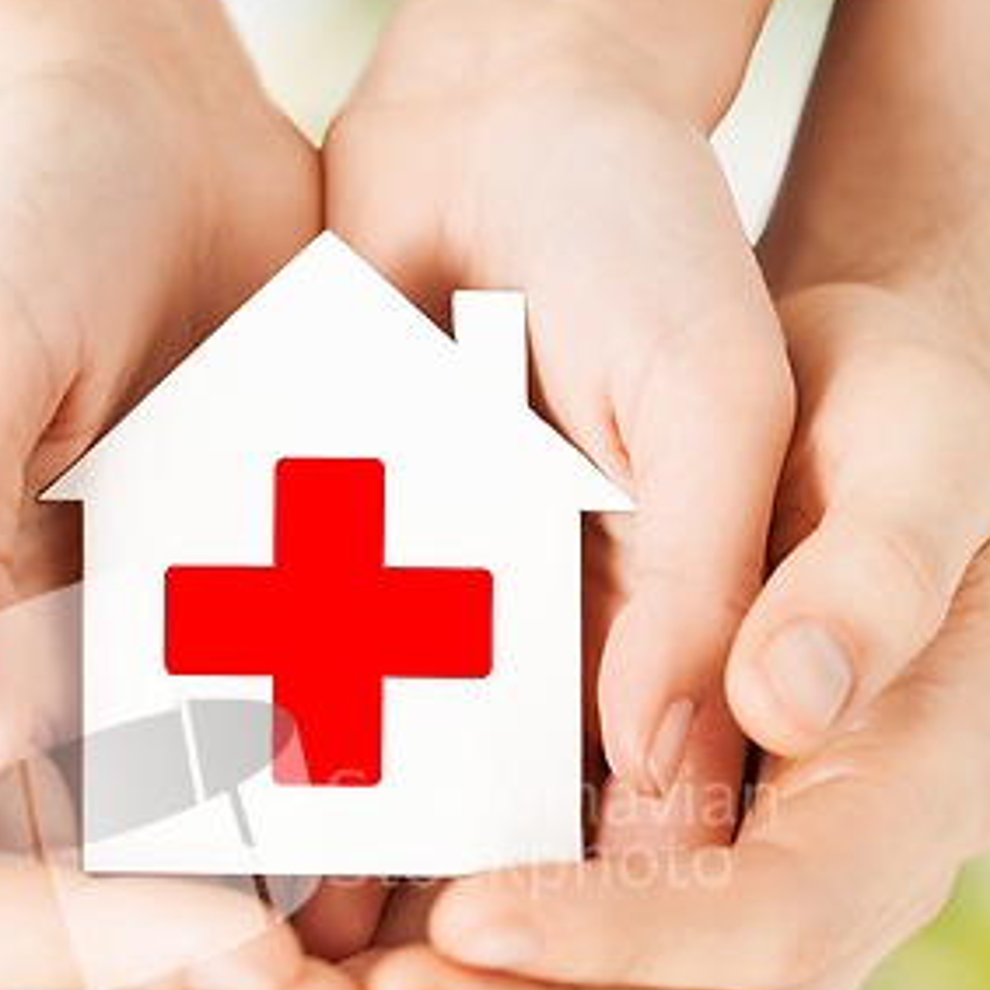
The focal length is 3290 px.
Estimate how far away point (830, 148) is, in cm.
69.2
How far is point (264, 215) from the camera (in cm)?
60.9
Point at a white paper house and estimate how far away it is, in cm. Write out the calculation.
Location: (341, 592)
Opposite edges: (334, 872), (348, 250)
Size in pixels = √((348 − 334)² + (872 − 250)²) = 622 px
True size ≈ 10.1 cm
Depth = focal length × true size ÷ size in pixels = 3290 × 10.1 ÷ 622 = 53.4 cm
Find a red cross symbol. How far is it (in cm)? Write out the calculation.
Location: (327, 620)
Opposite edges: (176, 564), (484, 676)
Size in pixels = √((484 − 176)² + (676 − 564)²) = 328 px
True size ≈ 5.3 cm
Depth = focal length × true size ÷ size in pixels = 3290 × 5.3 ÷ 328 = 53.2 cm
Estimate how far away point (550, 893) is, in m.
0.47
